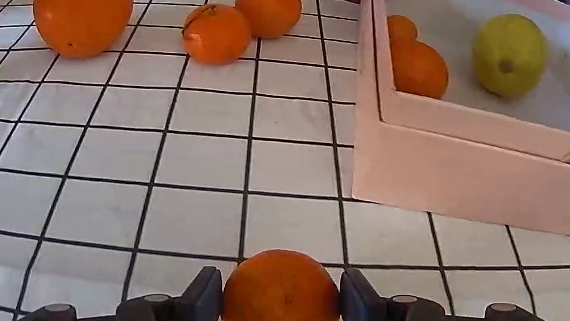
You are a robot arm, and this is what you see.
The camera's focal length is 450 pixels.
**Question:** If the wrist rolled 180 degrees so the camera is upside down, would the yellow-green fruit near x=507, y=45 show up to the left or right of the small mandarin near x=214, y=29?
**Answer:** left

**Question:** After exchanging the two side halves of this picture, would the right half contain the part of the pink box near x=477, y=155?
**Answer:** no

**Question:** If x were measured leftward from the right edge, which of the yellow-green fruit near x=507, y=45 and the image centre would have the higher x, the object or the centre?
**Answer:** the centre

